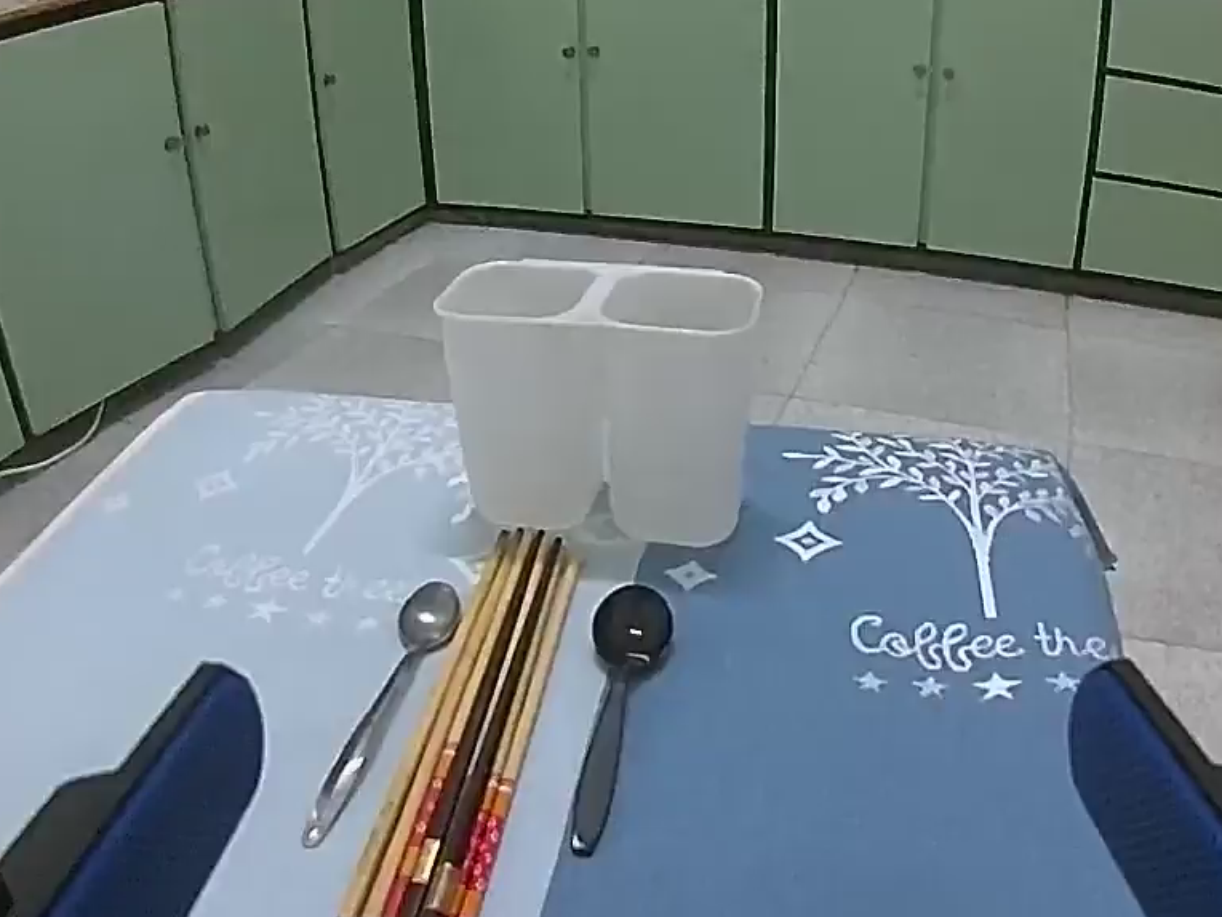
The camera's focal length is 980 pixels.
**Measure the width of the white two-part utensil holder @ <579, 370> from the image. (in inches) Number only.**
6

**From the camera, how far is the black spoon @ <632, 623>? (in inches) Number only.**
16

